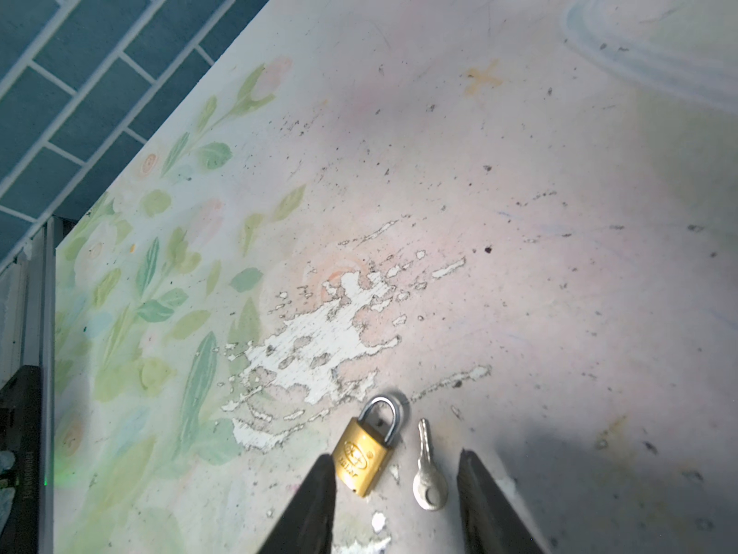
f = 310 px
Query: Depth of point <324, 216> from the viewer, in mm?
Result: 193
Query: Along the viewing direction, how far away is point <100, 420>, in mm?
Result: 230
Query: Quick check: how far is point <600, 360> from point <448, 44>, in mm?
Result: 188
